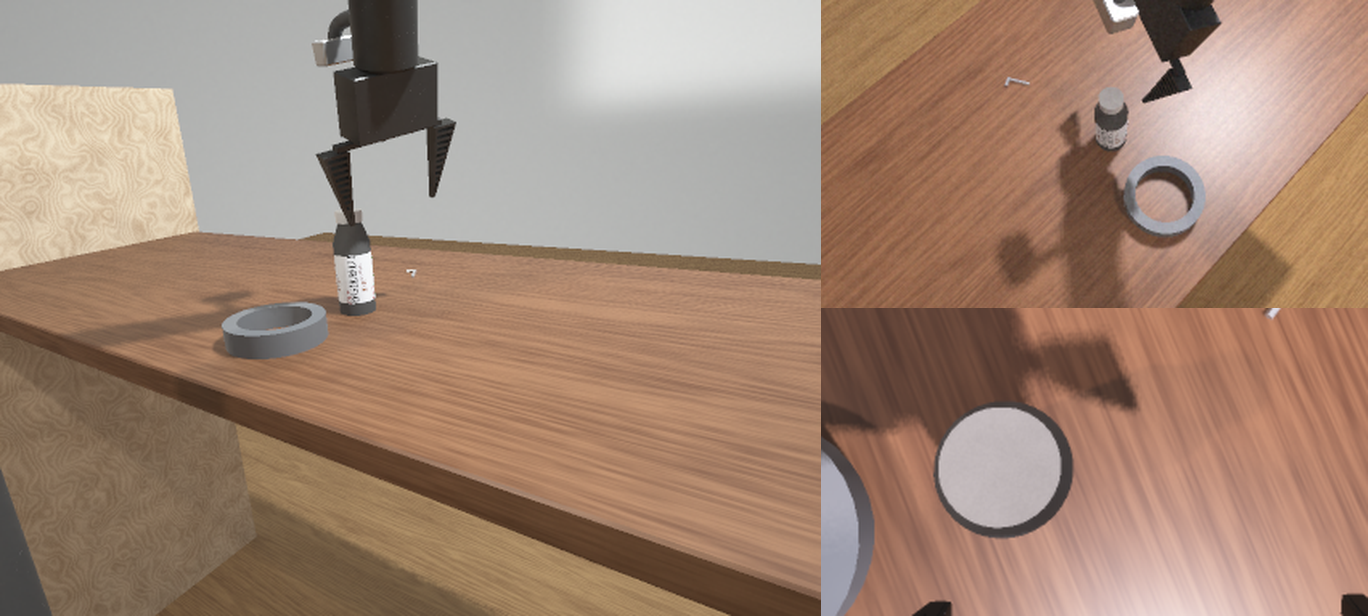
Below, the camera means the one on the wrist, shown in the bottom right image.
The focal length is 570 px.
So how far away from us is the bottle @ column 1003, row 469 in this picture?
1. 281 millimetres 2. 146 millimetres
2

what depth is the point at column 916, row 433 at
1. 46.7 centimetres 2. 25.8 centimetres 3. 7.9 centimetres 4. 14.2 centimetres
2

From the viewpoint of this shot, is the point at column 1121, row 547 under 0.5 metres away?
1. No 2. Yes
2

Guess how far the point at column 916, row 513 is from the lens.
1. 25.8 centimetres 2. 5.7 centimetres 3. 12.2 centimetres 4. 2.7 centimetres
1

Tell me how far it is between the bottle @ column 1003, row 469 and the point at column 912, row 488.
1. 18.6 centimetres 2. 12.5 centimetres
2

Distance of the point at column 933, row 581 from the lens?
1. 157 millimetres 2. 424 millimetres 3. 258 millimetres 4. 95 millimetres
3

